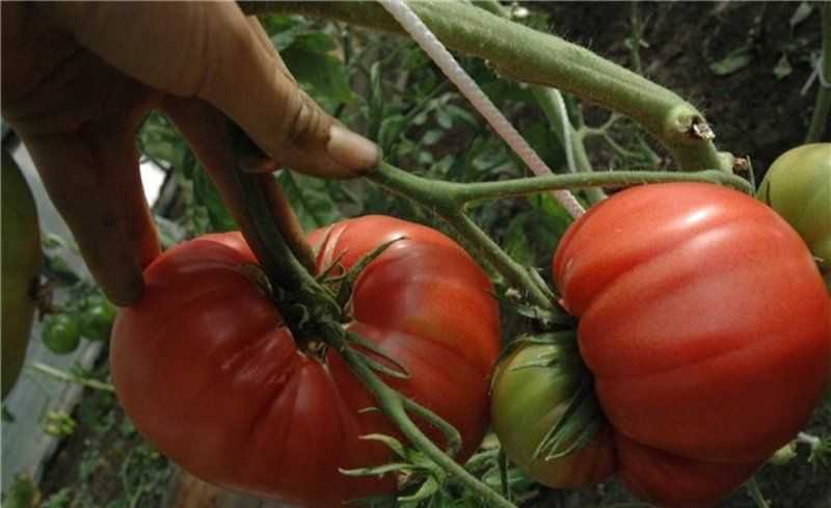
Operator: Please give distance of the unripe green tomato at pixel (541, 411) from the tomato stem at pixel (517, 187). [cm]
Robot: 8.4 cm.
